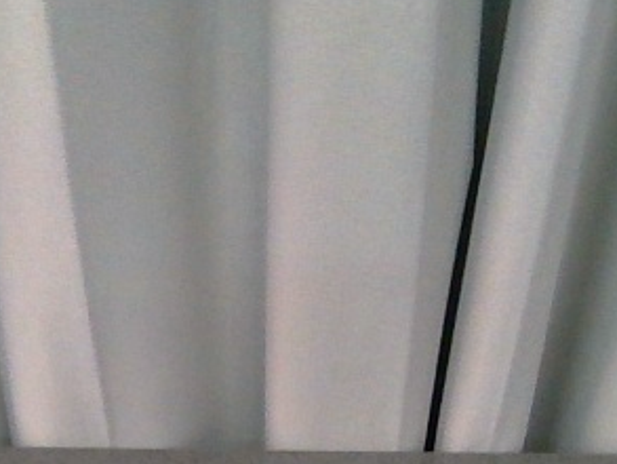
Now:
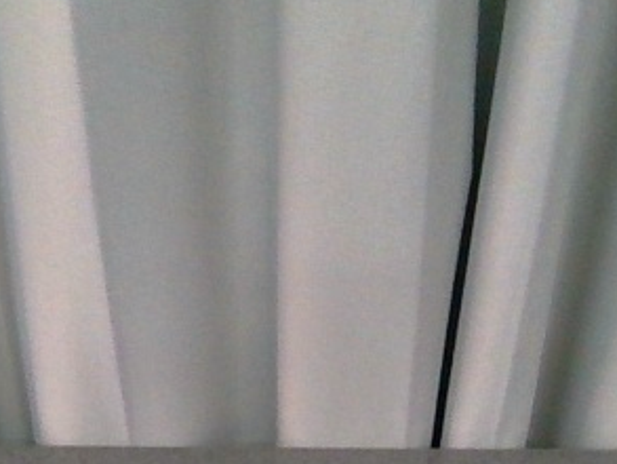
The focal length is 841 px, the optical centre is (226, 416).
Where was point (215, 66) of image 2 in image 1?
[201, 49]
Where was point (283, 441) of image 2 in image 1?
[271, 444]
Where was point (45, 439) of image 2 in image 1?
[22, 440]
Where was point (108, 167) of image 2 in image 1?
[86, 157]
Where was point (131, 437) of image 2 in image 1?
[112, 438]
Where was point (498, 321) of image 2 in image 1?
[497, 322]
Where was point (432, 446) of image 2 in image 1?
[426, 448]
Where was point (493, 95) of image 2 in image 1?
[497, 84]
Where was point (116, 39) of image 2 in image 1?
[94, 19]
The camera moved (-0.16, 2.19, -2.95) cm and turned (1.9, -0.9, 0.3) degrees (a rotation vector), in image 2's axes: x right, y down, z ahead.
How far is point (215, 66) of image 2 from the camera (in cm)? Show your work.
Match in image 1: (201, 49)
Lens distortion: small
With the camera's turn undone = (201, 49) rotated by (-1.9, 0.9, -0.3) degrees = (213, 82)
Shift in y = 82 − 66 = 16 px
Pixels from centre = 82 − 416 = -334 px
Depth = (focal length × move down − pixels from centre × move ahead) / shift = (841 × 2.19 − (-334) × (-2.95)) / 16 = (1841.79 − 985.3) / 16 = 856.49 / 16 = 53.5 cm
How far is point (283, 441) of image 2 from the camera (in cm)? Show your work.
Match in image 1: (271, 444)
Lens distortion: small
With the camera's turn undone = (271, 444) rotated by (-1.9, 0.9, -0.3) degrees = (285, 472)
Shift in y = 472 − 441 = 31 px
Pixels from centre = 472 − 416 = 56 px
Depth = (focal length × move down − pixels from centre × move ahead) / shift = (841 × 2.19 − 56 × (-2.95)) / 31 = (1841.79 − (-165.2)) / 31 = 2006.99 / 31 = 64.7 cm
